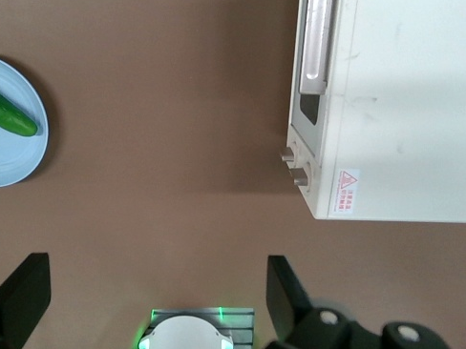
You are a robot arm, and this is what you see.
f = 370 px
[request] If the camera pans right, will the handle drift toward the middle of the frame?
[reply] Yes
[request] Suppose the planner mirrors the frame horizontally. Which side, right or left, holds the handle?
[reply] Left
